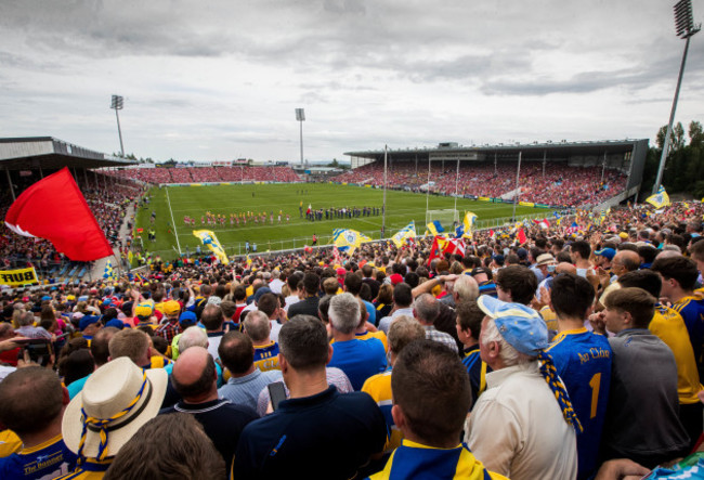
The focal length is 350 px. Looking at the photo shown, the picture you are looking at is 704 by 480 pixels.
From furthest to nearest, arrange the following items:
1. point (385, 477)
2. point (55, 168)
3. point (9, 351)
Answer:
point (55, 168) → point (9, 351) → point (385, 477)

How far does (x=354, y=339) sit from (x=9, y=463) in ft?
8.67

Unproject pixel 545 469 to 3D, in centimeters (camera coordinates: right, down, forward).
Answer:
(111, 131, 202)

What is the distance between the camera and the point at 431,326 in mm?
3973

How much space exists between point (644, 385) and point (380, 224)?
1478 inches

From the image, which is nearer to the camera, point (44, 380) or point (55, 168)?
point (44, 380)

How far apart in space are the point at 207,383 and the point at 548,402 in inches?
88.9

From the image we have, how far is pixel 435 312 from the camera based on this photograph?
397 cm

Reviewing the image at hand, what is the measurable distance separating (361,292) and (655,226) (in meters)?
14.7

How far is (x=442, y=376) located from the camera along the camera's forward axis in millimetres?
1666

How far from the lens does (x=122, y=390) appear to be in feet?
7.20

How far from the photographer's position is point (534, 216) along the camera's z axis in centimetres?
4059

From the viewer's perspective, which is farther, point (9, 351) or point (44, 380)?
point (9, 351)

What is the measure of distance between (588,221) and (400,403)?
3409cm

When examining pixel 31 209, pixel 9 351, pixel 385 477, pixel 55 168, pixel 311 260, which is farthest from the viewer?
pixel 55 168

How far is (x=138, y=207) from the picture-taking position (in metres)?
49.9

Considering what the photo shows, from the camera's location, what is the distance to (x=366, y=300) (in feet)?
21.5

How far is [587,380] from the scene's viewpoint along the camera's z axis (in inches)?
104

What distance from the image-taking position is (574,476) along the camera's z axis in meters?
2.11

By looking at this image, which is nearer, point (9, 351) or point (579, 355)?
point (579, 355)

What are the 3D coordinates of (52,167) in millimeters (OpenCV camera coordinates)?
(-29812, -7224, 35156)

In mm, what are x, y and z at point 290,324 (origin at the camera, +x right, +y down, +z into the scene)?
(-429, 592, 2475)

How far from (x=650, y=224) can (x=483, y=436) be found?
2091 centimetres
